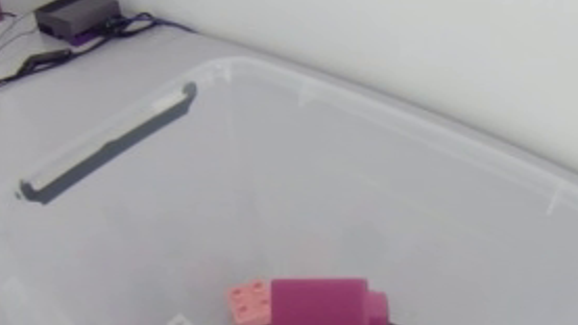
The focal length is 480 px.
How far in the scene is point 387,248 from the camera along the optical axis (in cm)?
25.8

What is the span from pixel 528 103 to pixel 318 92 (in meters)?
0.32

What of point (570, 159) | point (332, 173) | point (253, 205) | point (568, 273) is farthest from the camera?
point (570, 159)

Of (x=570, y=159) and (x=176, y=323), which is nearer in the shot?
(x=176, y=323)

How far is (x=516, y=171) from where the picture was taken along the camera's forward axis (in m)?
0.19

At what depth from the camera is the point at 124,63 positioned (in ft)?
2.45

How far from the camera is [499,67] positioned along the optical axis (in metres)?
0.46

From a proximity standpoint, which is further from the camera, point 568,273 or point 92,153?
point 92,153

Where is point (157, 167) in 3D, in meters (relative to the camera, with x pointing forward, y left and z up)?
(0.278, 0.079, -0.002)

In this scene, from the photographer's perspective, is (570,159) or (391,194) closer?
(391,194)

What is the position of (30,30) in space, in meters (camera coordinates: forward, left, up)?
(1.017, 0.640, 0.336)

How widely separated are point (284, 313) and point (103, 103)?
624 millimetres

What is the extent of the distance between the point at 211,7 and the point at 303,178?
0.56 metres

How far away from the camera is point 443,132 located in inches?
8.46

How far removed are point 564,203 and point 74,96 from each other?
27.00 inches

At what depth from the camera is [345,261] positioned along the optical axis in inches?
11.37

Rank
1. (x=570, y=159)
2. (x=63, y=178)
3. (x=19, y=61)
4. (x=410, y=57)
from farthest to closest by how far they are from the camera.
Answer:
1. (x=19, y=61)
2. (x=410, y=57)
3. (x=570, y=159)
4. (x=63, y=178)

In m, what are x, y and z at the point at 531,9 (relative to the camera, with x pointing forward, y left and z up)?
(0.406, -0.232, 0.157)

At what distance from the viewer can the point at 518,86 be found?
45.9 cm

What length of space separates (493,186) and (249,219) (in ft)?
0.63

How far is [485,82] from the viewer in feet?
1.59

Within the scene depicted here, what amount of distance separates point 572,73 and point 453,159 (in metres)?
0.30

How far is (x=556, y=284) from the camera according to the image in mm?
189
